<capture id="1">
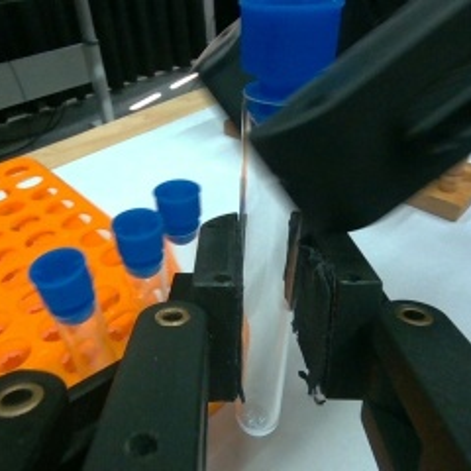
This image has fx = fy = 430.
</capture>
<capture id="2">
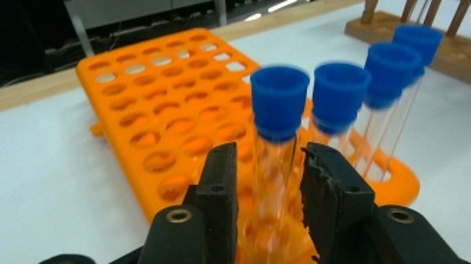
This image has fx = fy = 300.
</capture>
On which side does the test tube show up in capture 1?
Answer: left
